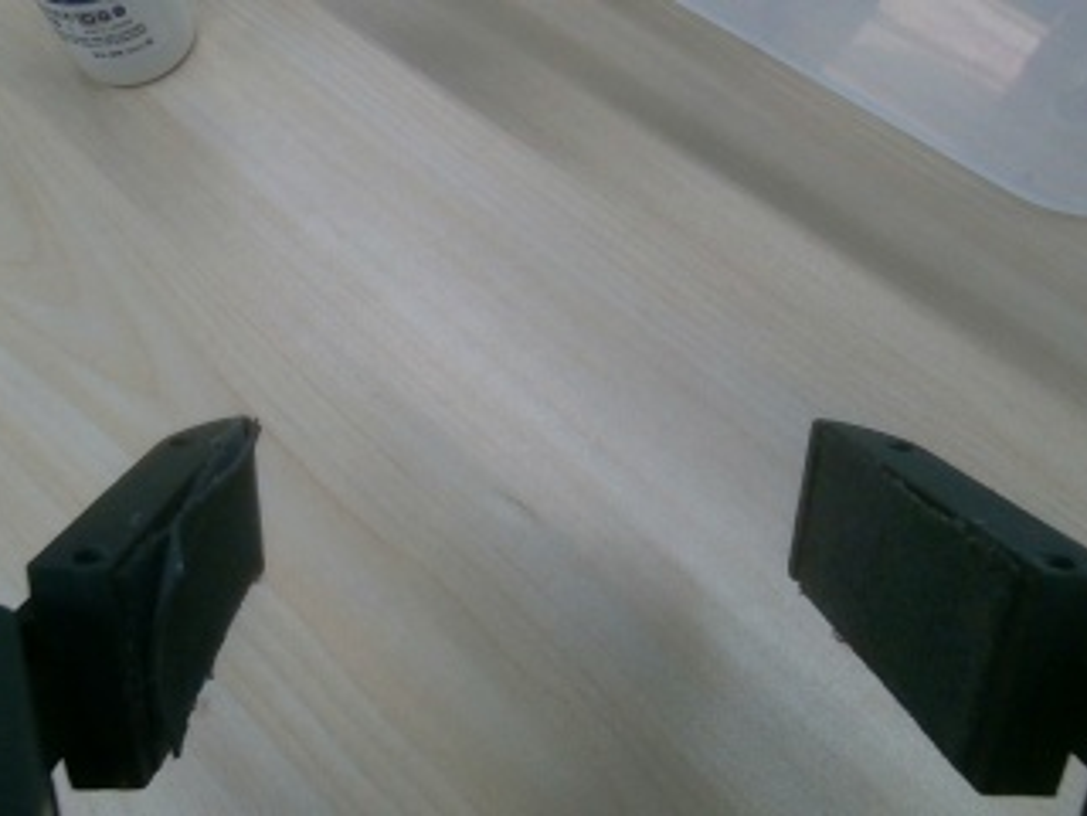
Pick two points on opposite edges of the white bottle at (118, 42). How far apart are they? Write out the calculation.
True size ≈ 2.8 cm
Edges: (66, 42), (191, 42)
Apparent size = 191 − 66 = 125 px
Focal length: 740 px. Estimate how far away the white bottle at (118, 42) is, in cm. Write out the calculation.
Depth = focal length × true size ÷ apparent size = 740 × 2.8 ÷ 125 = 16.6 cm
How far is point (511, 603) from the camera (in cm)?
13.2
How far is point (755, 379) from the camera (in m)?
0.145
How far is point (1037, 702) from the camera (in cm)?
6.5
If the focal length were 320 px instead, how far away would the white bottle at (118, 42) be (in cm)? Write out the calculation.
Depth = focal length × true size ÷ apparent size = 320 × 2.8 ÷ 125 = 7.2 cm
